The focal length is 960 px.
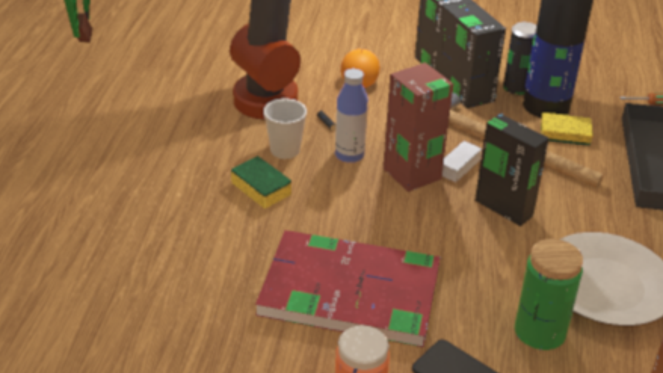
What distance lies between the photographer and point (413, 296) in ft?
4.504

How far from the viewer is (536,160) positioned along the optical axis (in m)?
1.459

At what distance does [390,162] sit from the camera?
1610 mm

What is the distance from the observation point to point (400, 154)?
1572mm

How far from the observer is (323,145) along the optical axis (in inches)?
66.40

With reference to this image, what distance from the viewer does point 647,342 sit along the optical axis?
1.351 meters

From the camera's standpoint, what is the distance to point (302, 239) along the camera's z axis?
1460 mm

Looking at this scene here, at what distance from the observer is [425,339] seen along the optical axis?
52.77 inches

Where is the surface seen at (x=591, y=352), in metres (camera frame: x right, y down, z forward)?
(0.354, 0.226, 1.333)

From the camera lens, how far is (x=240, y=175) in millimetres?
1563

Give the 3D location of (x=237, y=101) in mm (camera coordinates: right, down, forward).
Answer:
(-171, -155, 1743)
